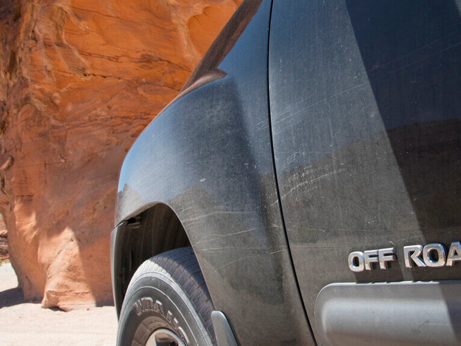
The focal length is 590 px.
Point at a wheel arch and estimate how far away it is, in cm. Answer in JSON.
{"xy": [142, 242], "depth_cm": 225.3}
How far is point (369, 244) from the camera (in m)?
1.797
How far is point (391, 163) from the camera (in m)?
1.785
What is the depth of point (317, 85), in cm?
184.8
